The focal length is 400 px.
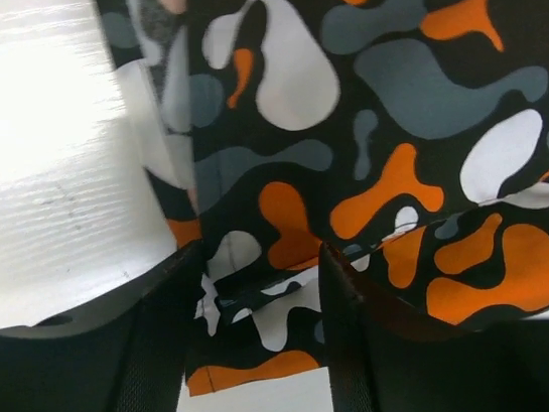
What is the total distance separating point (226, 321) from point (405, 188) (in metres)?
0.087

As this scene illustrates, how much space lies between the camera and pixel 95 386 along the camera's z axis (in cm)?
6.4

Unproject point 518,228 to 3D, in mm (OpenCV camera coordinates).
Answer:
(110, 10, 178)

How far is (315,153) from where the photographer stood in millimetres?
144

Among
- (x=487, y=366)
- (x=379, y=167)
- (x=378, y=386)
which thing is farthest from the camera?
(x=379, y=167)

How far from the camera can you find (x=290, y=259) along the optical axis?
15.5cm

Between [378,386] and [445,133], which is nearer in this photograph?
[378,386]

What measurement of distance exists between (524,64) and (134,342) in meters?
0.155

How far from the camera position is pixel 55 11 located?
13.2 cm

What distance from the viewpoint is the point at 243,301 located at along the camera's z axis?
154mm

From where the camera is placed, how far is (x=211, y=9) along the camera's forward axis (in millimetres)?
124

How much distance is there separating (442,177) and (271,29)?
0.084 metres

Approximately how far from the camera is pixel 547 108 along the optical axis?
149mm

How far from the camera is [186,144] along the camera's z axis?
0.455 ft

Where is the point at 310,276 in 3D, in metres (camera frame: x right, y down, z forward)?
(0.015, 0.029, 0.162)

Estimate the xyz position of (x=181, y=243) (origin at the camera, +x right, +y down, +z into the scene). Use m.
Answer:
(-0.035, 0.014, 0.150)

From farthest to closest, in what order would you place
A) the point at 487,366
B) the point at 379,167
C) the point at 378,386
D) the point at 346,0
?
1. the point at 379,167
2. the point at 346,0
3. the point at 378,386
4. the point at 487,366

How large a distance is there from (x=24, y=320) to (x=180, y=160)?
3.80 inches

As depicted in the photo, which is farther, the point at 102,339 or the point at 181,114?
the point at 181,114

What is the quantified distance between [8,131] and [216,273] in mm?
90

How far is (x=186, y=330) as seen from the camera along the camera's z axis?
12.7 centimetres

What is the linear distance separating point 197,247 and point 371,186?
0.068m
